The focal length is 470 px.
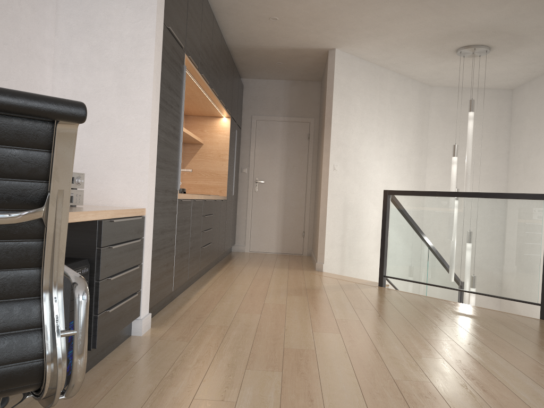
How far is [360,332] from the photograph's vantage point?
3.08m

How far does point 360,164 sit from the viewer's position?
611 centimetres

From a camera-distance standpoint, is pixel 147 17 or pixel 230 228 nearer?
pixel 147 17

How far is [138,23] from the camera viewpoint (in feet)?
9.06

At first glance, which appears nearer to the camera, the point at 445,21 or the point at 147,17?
the point at 147,17

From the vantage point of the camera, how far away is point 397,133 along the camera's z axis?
21.8 feet

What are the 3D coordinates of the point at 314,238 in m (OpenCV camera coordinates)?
(0.61, 0.49, 6.70)

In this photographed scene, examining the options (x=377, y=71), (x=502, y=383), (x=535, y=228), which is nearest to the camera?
(x=502, y=383)

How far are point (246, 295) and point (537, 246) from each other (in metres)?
2.43

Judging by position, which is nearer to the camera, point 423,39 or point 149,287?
point 149,287

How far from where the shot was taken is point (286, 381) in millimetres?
2183

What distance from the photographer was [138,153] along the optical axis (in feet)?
9.08

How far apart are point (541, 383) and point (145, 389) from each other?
190 cm

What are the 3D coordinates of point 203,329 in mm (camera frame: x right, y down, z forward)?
(-433, 790, 2962)

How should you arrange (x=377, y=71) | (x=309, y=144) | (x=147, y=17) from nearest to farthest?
(x=147, y=17) < (x=377, y=71) < (x=309, y=144)

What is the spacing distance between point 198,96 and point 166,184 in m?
2.02

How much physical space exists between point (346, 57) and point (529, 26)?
2.00 m

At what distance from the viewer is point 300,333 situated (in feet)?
9.79

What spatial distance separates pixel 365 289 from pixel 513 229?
4.75 ft

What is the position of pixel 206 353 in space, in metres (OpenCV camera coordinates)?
(-0.35, 0.80, 2.52)

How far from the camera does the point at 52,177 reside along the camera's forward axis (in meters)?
0.85

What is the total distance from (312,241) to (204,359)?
16.3 feet

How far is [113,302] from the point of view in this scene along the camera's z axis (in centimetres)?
234
